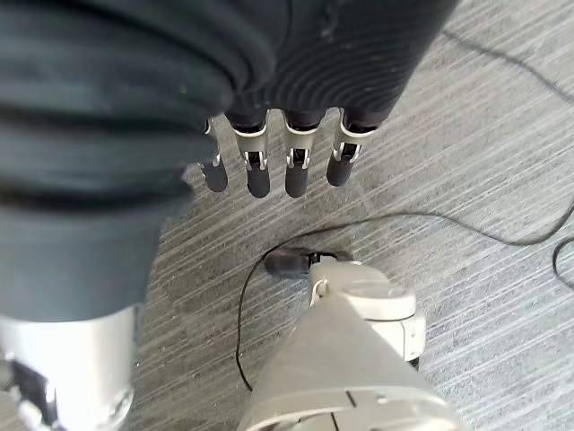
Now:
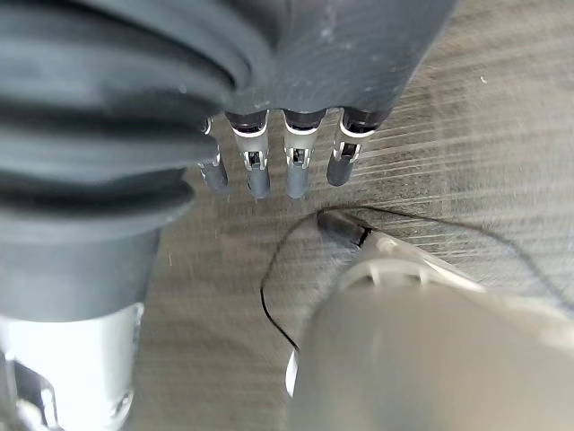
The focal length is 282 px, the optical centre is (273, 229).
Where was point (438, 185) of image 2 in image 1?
[353, 189]
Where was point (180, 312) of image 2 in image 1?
[169, 412]
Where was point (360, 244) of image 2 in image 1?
[310, 270]
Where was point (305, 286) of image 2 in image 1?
[279, 330]
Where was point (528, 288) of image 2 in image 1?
[470, 247]
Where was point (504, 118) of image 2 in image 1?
hidden
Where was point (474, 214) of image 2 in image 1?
[395, 202]
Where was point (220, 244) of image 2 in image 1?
[182, 325]
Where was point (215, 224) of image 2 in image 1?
[170, 306]
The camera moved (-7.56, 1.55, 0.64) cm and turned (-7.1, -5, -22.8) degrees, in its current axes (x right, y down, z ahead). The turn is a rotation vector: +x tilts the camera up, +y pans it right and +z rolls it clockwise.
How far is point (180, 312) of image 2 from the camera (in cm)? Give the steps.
Match in image 1: (169, 412)
Lens distortion: small
Corrected for the turn = (169, 412) rotated by (7.1, 5, 22.8) degrees = (151, 318)
Disparity in x = 151 - 180 = -29 px
Pixels from centre = 151 - 273 = -122 px
Depth = (focal length · move right - pixels from centre · move ahead) / disparity = (282 · (-7.56) - (-122) · 0.64) / (-29) = (-2131.92 - (-78.08)) / (-29) = -2053.84 / (-29) = 70.8 cm
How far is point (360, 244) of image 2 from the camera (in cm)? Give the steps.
Match in image 1: (310, 270)
Lens distortion: small
Corrected for the turn = (310, 270) rotated by (7.1, 5, 22.8) degrees = (322, 252)
Disparity in x = 322 - 360 = -38 px
Pixels from centre = 322 - 273 = 49 px
Depth = (focal length · move right - pixels from centre · move ahead) / disparity = (282 · (-7.56) - 49 · 0.64) / (-38) = (-2131.92 - 31.36) / (-38) = -2163.28 / (-38) = 56.9 cm
